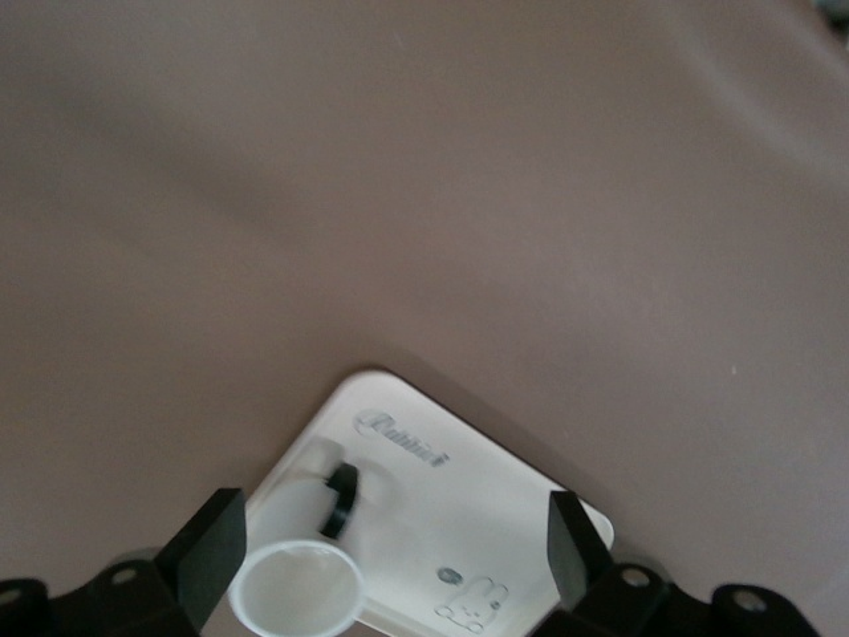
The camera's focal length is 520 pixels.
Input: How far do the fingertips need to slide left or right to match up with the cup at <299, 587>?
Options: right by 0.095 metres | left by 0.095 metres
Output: left by 0.095 metres
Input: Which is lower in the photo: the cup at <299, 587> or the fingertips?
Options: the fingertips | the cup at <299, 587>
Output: the cup at <299, 587>
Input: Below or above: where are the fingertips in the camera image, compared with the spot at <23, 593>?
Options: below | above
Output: above
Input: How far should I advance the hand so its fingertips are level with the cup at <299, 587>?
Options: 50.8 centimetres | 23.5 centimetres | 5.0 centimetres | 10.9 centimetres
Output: 23.5 centimetres
